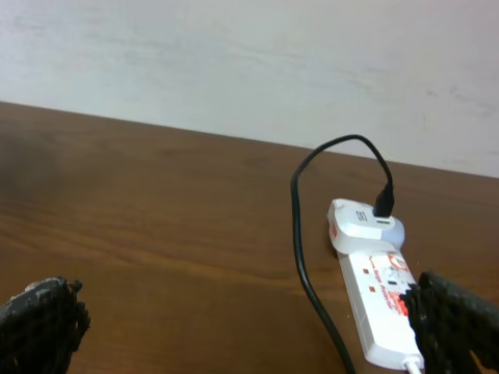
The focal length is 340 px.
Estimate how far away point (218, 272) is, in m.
0.333
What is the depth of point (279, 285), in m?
0.330
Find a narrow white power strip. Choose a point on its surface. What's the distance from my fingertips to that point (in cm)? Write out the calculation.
Where the fingertips would meet: pixel (235, 309), depth ≈ 9.5 cm
Narrow white power strip: pixel (367, 237), depth ≈ 34.1 cm
Forward = object depth - fingertip depth = 34.1 - 9.5 = 24.6 cm
Right of the fingertips ≈ 13.3 cm
Down from the fingertips ≈ 1.8 cm
Distance = √(forward² + right² + down²) = √(24.6² + 13.3² + 1.8²) = 28.0 cm
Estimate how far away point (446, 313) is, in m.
0.080
